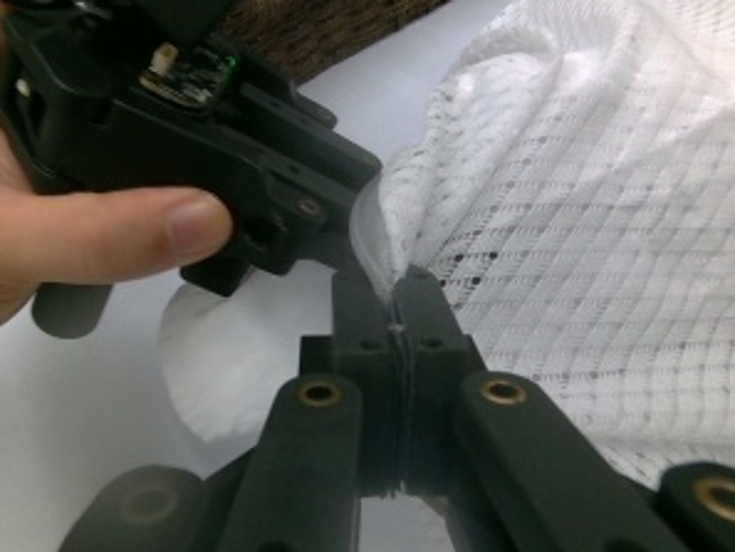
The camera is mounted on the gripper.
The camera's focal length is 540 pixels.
Input: How far from the camera would you say the bag at column 649, row 226 is?
A) 10.1cm
B) 15.2cm
Output: B) 15.2cm
Input: Judging from the image, how far is the point at column 733, row 434 from the point at column 466, row 214?
A) 3.1cm
B) 5.7cm
C) 10.5cm
Output: C) 10.5cm
Input: Tell me by how much the point at column 290, row 102 is farther from the camera than the point at column 466, row 214.
A) 4.5cm
B) 2.9cm
Output: B) 2.9cm
Input: The point at column 87, row 446 to the bag at column 649, row 226, how far?
A) 37.8cm
B) 10.6cm
C) 16.2cm
D) 24.8cm
Output: D) 24.8cm
Input: I want to know how far the point at column 602, row 280 is from the point at column 300, row 399.
A) 11.1cm
B) 28.5cm
C) 17.8cm
Output: A) 11.1cm
Input: Which is closest to the camera between the point at column 602, row 280 and the point at column 300, row 399?
A) the point at column 300, row 399
B) the point at column 602, row 280
Output: A) the point at column 300, row 399
Input: Range to the point at column 87, row 446?
A) 16.7cm
B) 36.1cm
C) 24.5cm
D) 53.2cm
Output: C) 24.5cm
